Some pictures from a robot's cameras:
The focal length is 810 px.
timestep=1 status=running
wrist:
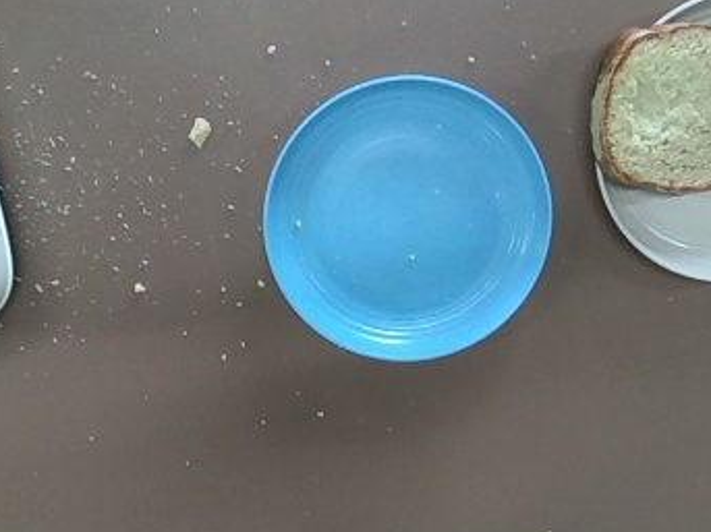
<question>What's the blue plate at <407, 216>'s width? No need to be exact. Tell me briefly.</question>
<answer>20 cm or so.</answer>
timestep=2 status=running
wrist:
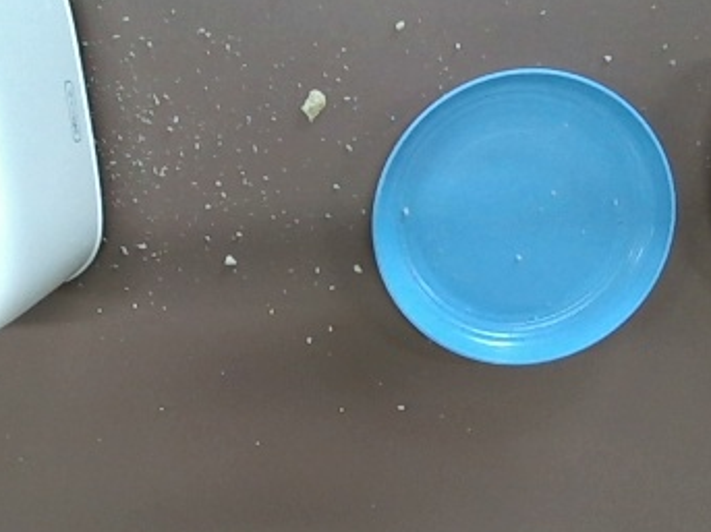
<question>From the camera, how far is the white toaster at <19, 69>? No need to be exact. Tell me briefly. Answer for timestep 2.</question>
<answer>About 42 cm.</answer>
